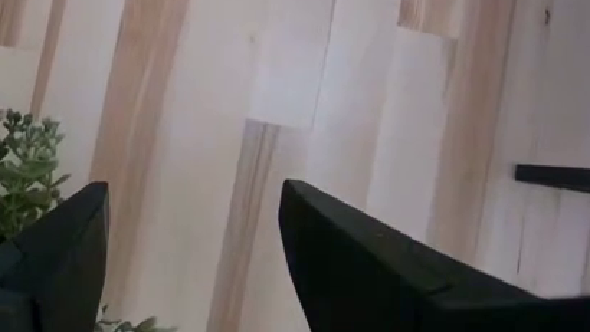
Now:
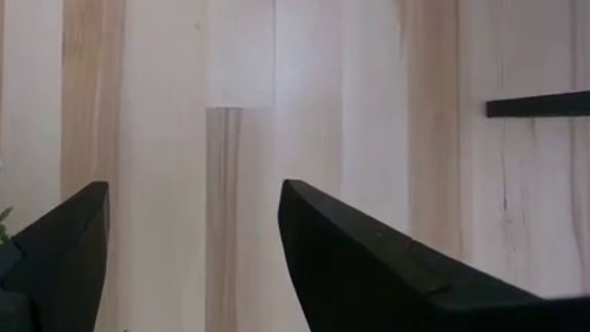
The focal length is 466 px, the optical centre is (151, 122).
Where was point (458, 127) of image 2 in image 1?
[485, 183]
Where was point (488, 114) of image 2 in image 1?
[516, 177]
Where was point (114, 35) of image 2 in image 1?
[170, 31]
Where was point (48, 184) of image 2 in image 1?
[79, 166]
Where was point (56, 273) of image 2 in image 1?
on the gripper
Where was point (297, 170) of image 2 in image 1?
hidden
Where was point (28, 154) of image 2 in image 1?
[65, 131]
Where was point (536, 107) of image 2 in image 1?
[567, 177]
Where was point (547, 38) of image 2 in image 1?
[586, 114]
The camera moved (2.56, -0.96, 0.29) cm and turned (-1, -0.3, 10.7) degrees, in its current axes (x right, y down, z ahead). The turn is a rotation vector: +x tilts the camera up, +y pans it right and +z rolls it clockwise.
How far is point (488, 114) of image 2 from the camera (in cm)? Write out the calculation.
In image 1: (516, 177)
Lens distortion: small
With the camera's turn undone = (516, 177) rotated by (1, 0.3, -10.7) degrees = (523, 100)
Shift in x = 523 − 488 = 35 px
Pixels from centre = 523 − 151 = 372 px
Depth = (focal length × move right − pixels from centre × move ahead) / shift = (466 × 2.56 − 372 × 0.29) / 35 = (1192.96 − 107.88) / 35 = 1085.08 / 35 = 31.0 cm
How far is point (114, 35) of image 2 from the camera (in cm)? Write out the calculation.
In image 1: (170, 31)
Lens distortion: small
With the camera's turn undone = (170, 31) rotated by (1, 0.3, -10.7) degrees = (154, 20)
Shift in x = 154 − 114 = 40 px
Pixels from centre = 154 − 151 = 3 px
Depth = (focal length × move right − pixels from centre × move ahead) / shift = (466 × 2.56 − 3 × 0.29) / 40 = (1192.96 − 0.87) / 40 = 1192.09 / 40 = 29.8 cm
